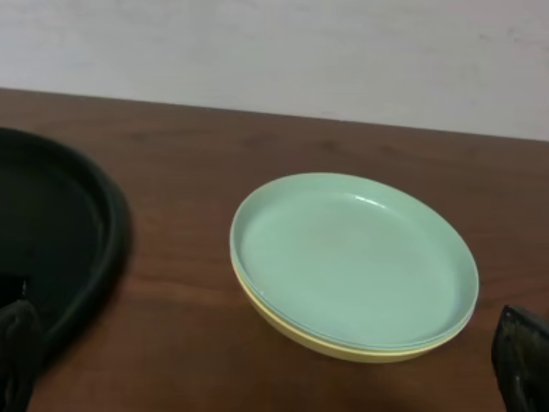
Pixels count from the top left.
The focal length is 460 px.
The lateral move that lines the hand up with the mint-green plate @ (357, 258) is 76 millimeters right.
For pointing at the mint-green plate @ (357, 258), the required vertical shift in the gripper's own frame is down.
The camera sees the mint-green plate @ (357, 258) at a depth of 369 millimeters.
